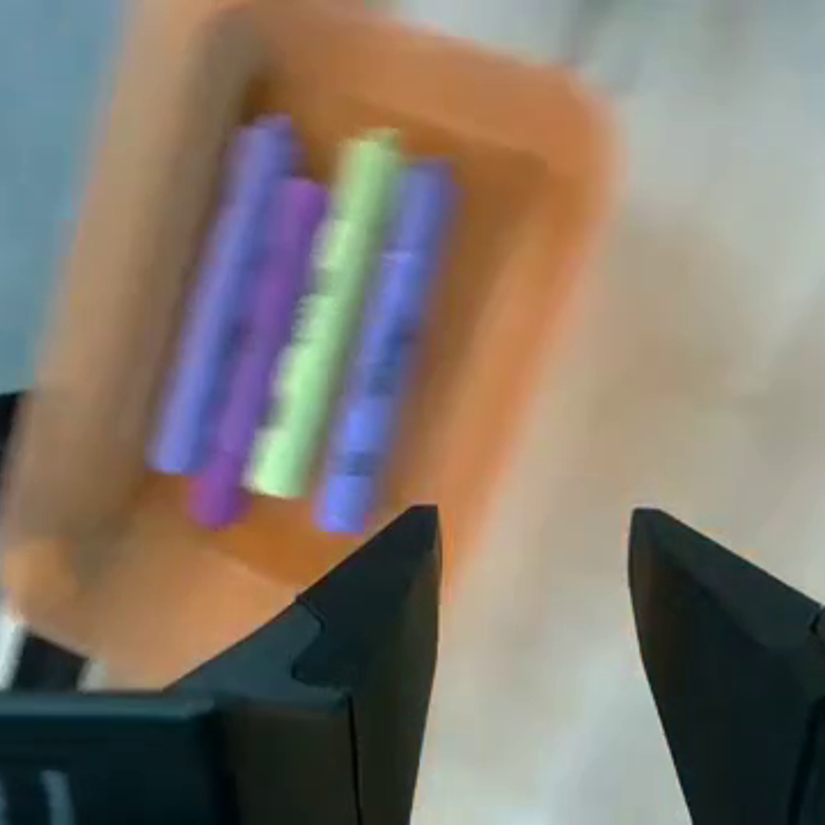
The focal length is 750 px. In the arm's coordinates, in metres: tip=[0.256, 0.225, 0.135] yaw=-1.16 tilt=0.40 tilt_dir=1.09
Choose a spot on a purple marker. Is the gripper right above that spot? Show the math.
Purple marker: pixel (425, 193)
Going straight down, the gripper lands at: (618, 463)
Error right in the picture ≈ -0.056 m
Error up in the picture ≈ 0.082 m
Picture right, in the arm's axes = (cos(yaw), sin(yaw)) = (cos(-1.16), sin(-1.16)) = (0.399, -0.917)
Picture up, in the arm's axes = (-sin(yaw), cos(yaw)) = (0.917, 0.399)
Move = error right * picture right + error up * picture up = -0.056 * (0.399, -0.917) + 0.082 * (0.917, 0.399) = (0.053, 0.084) m
Goal = tip + move = (0.256, 0.225) + (0.053, 0.084) = (0.309, 0.309) m
Distance to move = sqrt(0.053^2 + 0.084^2) = 0.099 m
Lined up (within 0.02 m)? 0.099 >= 0.02, so no
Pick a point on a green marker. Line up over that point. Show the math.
Green marker: pixel (349, 239)
Going straight down, the gripper lands at: (618, 463)
Error right in the picture ≈ -0.078 m
Error up in the picture ≈ 0.069 m
Picture right, in the arm's axes = (cos(yaw), sin(yaw)) = (cos(-1.16), sin(-1.16)) = (0.399, -0.917)
Picture up, in the arm's axes = (-sin(yaw), cos(yaw)) = (0.917, 0.399)
Move = error right * picture right + error up * picture up = -0.078 * (0.399, -0.917) + 0.069 * (0.917, 0.399) = (0.032, 0.099) m
Goal = tip + move = (0.256, 0.225) + (0.032, 0.099) = (0.288, 0.324) m
Distance to move = sqrt(0.032^2 + 0.099^2) = 0.104 m
Lined up before moving (within 0.02 m)? 0.104 >= 0.02, so no
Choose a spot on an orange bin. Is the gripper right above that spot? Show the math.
Orange bin: pixel (145, 587)
Going straight down, the gripper lands at: (618, 463)
Error right in the picture ≈ -0.147 m
Error up in the picture ≈ -0.039 m
Picture right, in the arm's axes = (cos(yaw), sin(yaw)) = (cos(-1.16), sin(-1.16)) = (0.399, -0.917)
Picture up, in the arm's axes = (-sin(yaw), cos(yaw)) = (0.917, 0.399)
Move = error right * picture right + error up * picture up = -0.147 * (0.399, -0.917) + (-0.039) * (0.917, 0.399) = (-0.094, 0.119) m
Goal = tip + move = (0.256, 0.225) + (-0.094, 0.119) = (0.162, 0.344) m
Distance to move = sqrt((-0.094)^2 + 0.119^2) = 0.152 m
Lined up (within 0.02 m)? 0.152 >= 0.02, so no
